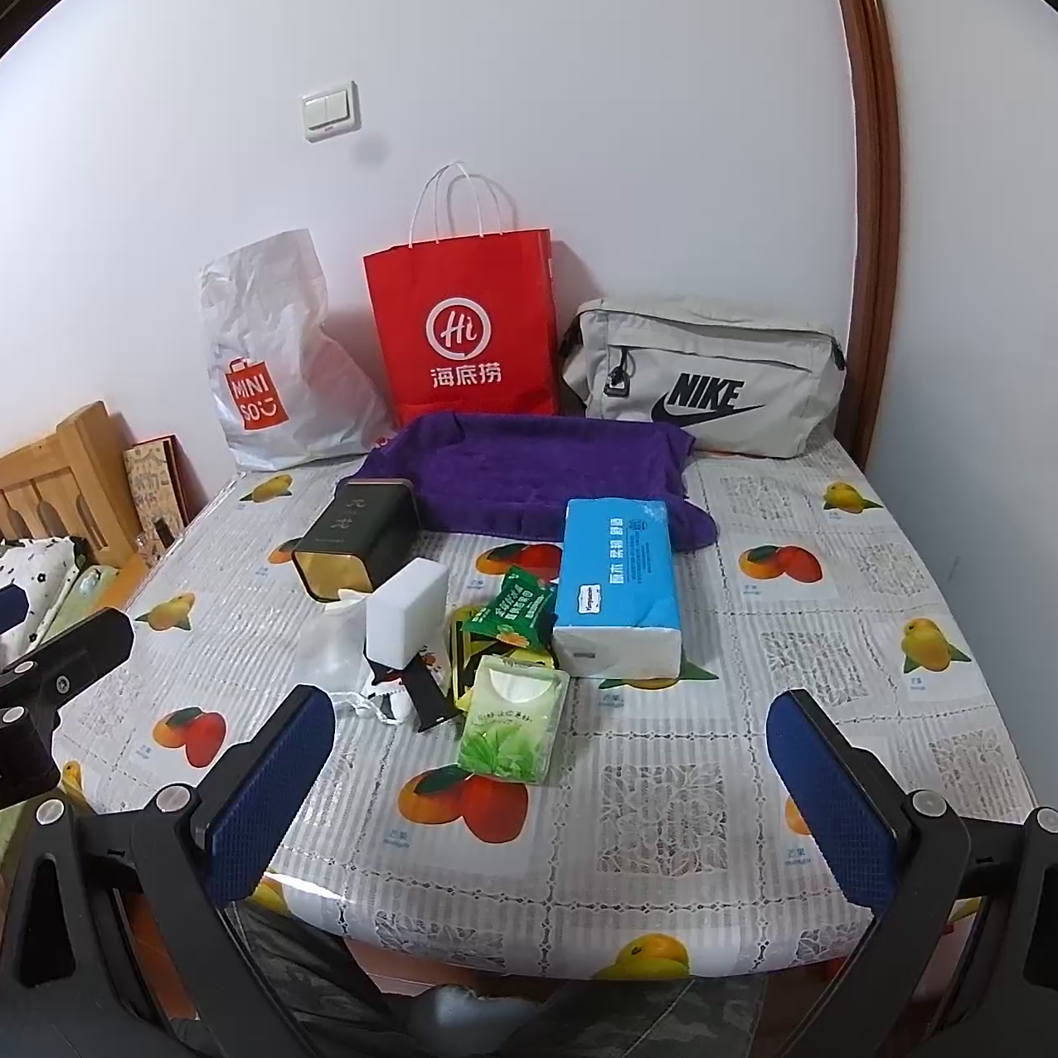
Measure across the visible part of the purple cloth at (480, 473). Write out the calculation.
Real size ≈ 36.1 cm
Endpoints: (361, 466), (683, 487)
Size in the image = √((683 - 361)² + (487 - 466)²) = 323 px
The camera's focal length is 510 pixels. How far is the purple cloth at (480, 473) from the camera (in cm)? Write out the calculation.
Distance = focal length × real size / size in the image = 510 × 36.1 / 323 = 57.0 cm
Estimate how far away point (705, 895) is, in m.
0.229
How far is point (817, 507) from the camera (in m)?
0.521
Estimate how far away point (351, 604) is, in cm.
41.4
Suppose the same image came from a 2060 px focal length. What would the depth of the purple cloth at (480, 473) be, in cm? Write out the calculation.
Distance = focal length × real size / size in the image = 2060 × 36.1 / 323 = 230.2 cm
